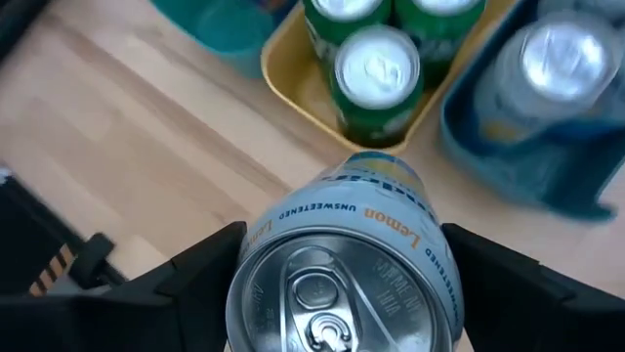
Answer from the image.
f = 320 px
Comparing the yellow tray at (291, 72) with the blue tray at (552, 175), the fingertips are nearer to the yellow tray.
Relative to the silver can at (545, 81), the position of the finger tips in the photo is lower.
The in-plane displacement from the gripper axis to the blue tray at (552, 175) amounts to 8.3 in to the right and 1.7 in down.
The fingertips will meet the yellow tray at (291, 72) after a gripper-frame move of 1.2 in to the left, 1.7 in up and 9.0 in forward.
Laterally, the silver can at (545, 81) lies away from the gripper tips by 5.1 in to the right.
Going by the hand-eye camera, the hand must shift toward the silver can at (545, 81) up.
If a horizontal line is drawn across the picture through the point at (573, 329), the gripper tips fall above it.
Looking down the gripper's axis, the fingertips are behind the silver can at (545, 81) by 4.0 in.
